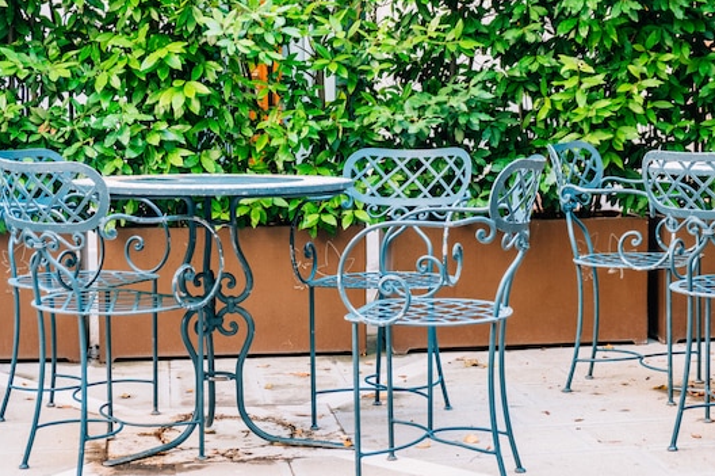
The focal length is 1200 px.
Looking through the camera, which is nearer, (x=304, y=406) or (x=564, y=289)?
(x=304, y=406)

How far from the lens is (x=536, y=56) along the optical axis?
6231mm

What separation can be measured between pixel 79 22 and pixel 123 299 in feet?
7.37

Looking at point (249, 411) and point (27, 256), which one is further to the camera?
point (27, 256)

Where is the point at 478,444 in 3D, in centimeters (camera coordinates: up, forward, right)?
(-79, 457, 46)

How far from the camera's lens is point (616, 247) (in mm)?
6442

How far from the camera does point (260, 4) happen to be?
19.9ft

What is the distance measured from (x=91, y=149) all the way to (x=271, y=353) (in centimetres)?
138

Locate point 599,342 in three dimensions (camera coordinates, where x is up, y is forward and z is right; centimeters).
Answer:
(-57, 649, 131)

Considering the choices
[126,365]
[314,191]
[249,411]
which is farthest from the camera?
[126,365]

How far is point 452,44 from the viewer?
614 centimetres

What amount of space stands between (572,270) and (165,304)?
2.67 metres

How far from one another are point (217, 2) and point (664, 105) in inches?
93.3

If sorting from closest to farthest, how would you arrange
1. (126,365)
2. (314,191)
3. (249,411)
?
(314,191) < (249,411) < (126,365)

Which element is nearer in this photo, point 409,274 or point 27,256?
point 409,274

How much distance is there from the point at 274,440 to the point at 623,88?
9.31ft

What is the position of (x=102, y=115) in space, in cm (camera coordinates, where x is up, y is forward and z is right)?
(61, 601, -128)

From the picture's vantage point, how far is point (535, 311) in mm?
6383

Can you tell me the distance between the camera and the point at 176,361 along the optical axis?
617 cm

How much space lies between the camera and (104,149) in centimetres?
594

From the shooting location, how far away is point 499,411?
510 centimetres

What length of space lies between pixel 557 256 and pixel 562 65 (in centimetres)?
101

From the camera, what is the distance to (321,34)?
6059 mm
